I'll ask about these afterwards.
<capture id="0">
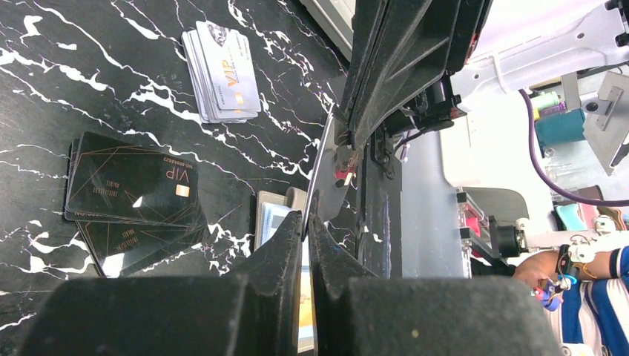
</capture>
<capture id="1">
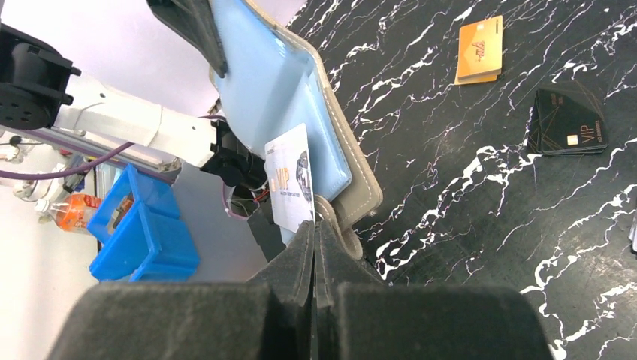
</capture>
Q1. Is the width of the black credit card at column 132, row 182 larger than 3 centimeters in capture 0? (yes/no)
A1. Yes

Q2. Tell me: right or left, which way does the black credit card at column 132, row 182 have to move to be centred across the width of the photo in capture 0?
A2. Right

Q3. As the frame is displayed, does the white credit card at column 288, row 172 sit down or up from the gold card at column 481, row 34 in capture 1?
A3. Down

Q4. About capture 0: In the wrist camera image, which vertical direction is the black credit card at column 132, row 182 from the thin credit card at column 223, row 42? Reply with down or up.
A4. Down

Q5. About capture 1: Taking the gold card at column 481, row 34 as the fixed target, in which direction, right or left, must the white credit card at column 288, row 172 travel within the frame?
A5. Right

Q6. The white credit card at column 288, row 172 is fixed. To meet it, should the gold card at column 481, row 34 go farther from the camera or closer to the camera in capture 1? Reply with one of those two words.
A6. Closer

